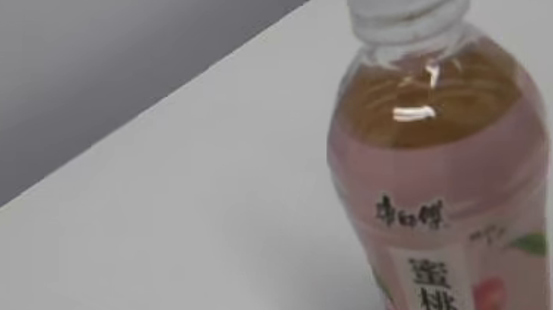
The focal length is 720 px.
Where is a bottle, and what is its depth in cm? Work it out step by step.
Location: (440, 140)
Edge pixels: (337, 188), (546, 176)
Size in pixels = √((546 - 337)² + (188 - 176)²) = 209 px
Actual size ≈ 5.8 cm
Depth = focal length · actual size / size in pixels = 720 · 5.8 / 209 = 20.0 cm
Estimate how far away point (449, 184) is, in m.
0.193
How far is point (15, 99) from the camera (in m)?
0.614
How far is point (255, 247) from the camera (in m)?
0.423
